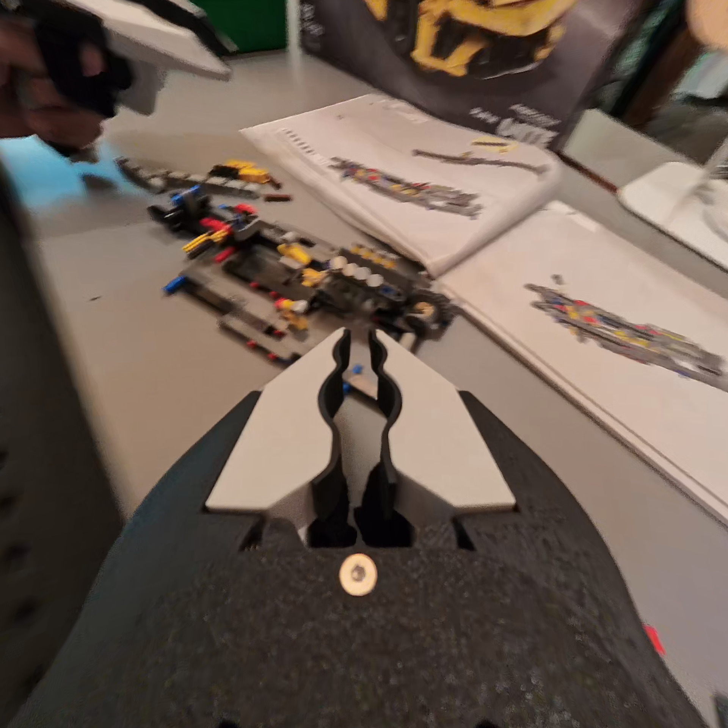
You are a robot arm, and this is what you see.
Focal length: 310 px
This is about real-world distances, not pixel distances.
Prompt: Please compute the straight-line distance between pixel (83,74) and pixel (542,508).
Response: 31.8 cm

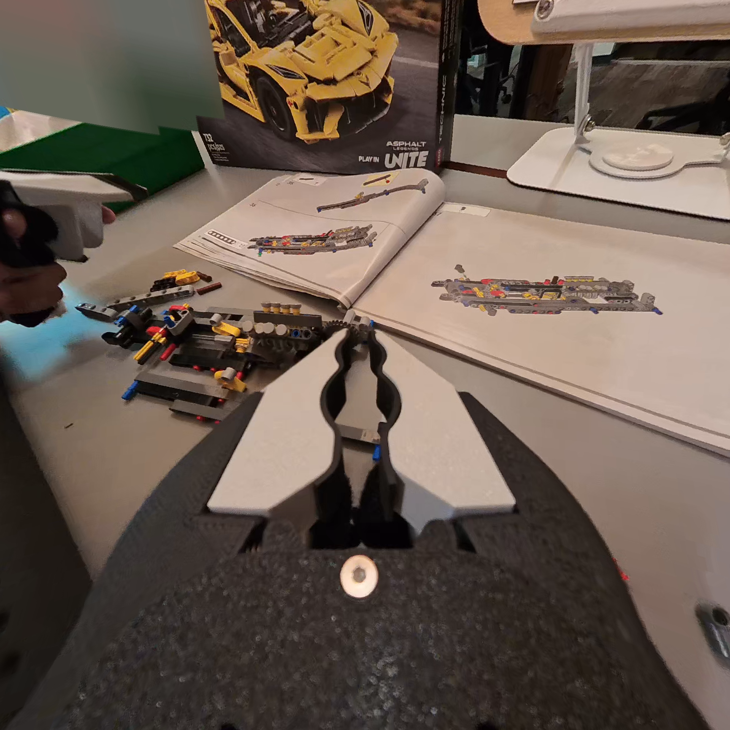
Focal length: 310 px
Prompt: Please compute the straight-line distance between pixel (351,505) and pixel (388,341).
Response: 10.2 cm

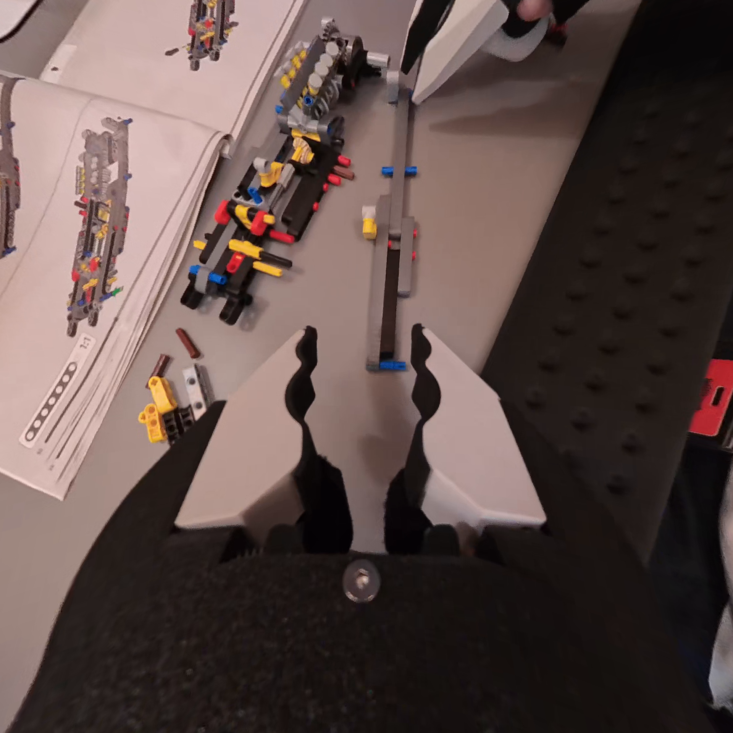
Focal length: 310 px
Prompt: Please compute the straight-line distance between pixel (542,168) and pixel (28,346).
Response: 36.9 cm

